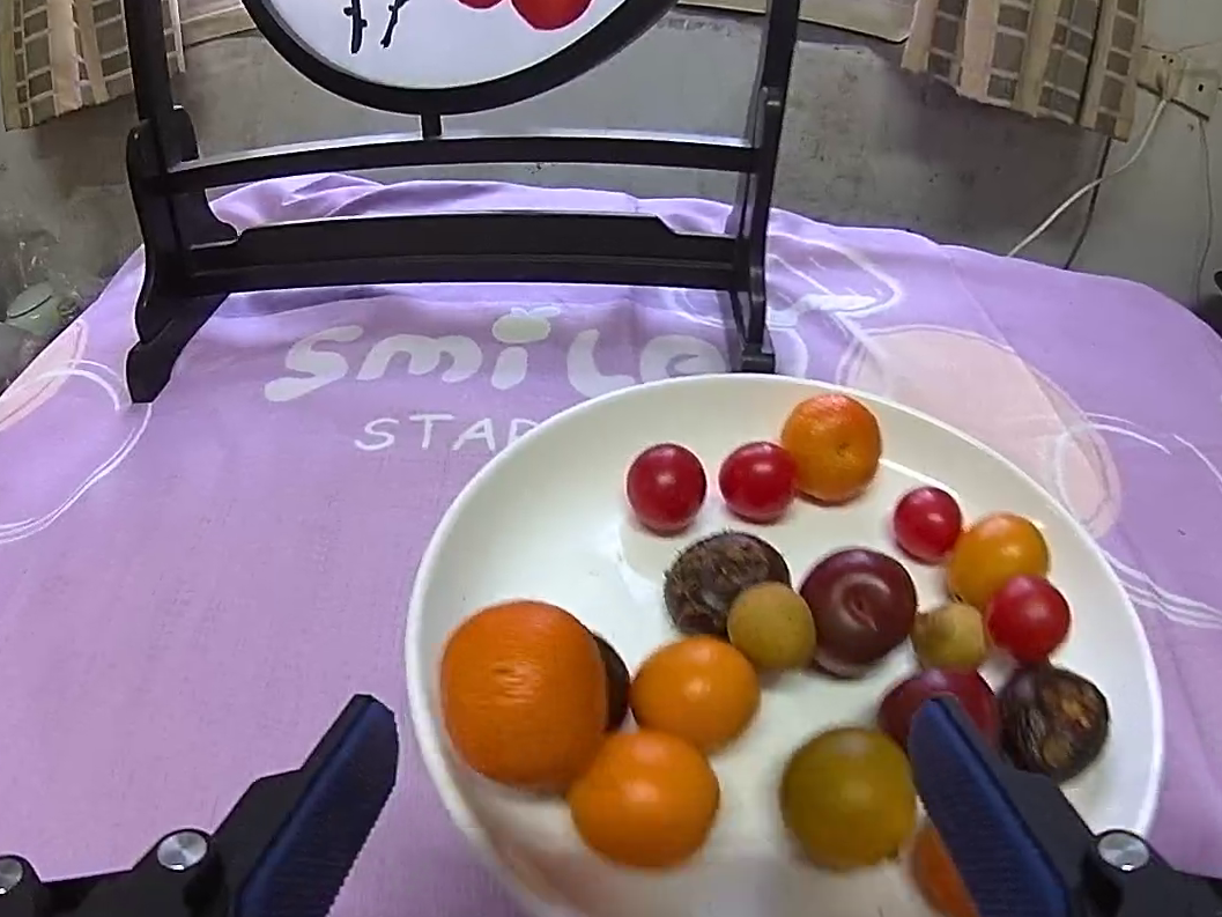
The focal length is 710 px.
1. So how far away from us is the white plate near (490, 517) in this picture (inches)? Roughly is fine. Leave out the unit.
10
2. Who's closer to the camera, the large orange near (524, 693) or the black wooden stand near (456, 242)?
large orange
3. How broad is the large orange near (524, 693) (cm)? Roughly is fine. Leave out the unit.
4
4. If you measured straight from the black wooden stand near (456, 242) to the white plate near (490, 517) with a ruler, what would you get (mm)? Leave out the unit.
197
